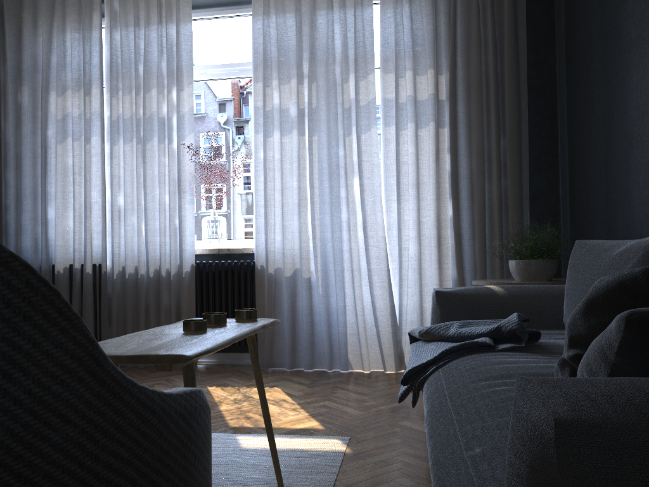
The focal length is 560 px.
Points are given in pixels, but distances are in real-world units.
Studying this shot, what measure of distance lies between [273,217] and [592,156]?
199 cm

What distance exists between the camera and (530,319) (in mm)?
2434

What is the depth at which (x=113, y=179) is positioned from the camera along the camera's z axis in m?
4.00

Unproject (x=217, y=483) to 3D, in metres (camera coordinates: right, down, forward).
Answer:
(-0.35, 0.76, 1.85)

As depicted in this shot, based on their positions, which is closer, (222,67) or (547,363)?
(547,363)

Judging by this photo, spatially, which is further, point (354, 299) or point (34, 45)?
point (34, 45)

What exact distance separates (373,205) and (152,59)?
6.26 ft

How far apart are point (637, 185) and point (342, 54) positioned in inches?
81.1

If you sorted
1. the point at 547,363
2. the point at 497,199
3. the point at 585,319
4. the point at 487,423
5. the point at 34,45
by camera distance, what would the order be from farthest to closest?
the point at 34,45, the point at 497,199, the point at 547,363, the point at 487,423, the point at 585,319

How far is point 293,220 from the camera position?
383cm

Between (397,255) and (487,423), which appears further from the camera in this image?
(397,255)

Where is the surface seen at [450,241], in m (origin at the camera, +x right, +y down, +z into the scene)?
(0.82, -0.07, 3.64)

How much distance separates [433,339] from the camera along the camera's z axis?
2226 millimetres

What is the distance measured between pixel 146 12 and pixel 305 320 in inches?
96.1

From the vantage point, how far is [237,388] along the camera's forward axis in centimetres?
327

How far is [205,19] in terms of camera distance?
437 cm

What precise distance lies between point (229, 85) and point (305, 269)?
1.63m

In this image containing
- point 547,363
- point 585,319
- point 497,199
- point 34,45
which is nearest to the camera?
point 585,319

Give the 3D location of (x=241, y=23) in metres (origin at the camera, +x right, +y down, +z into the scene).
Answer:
(-0.64, -1.76, 4.32)

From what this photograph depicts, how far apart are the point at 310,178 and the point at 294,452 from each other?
207cm

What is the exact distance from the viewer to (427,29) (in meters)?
3.73

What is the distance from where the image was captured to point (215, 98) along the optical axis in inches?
171

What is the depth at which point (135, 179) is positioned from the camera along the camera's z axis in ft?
13.2
